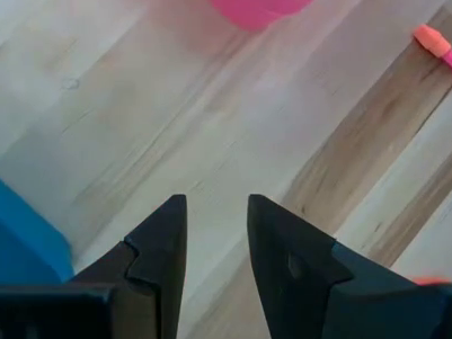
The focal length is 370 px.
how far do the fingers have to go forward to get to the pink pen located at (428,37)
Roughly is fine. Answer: Estimated 6 inches.
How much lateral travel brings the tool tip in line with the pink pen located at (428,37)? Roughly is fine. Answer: It's 6 inches right.
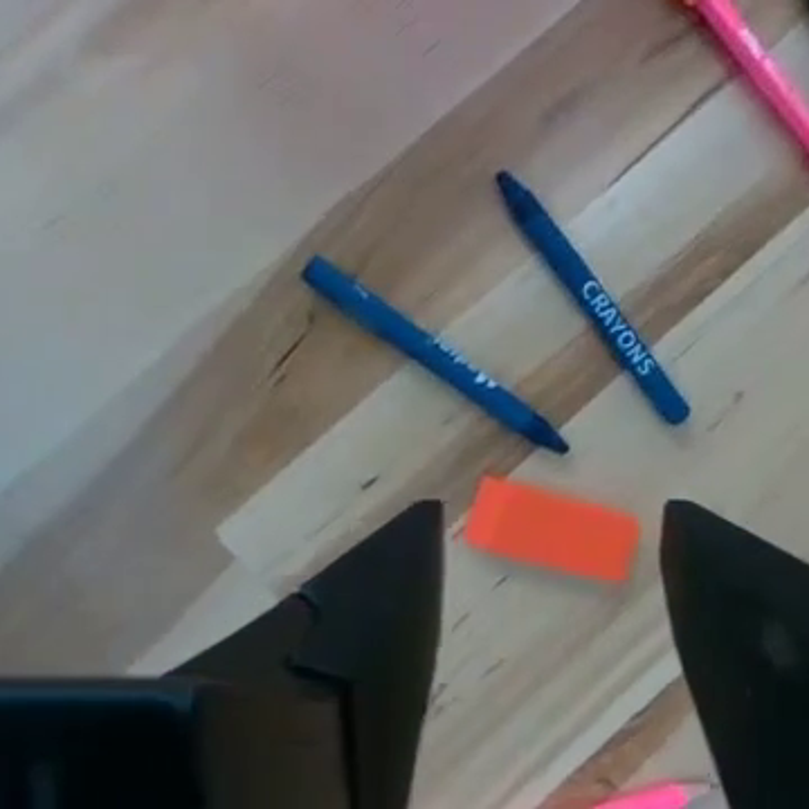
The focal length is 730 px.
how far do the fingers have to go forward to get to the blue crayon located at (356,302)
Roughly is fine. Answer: Estimated 4 inches.
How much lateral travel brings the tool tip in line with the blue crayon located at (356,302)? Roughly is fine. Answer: It's 2 inches left.
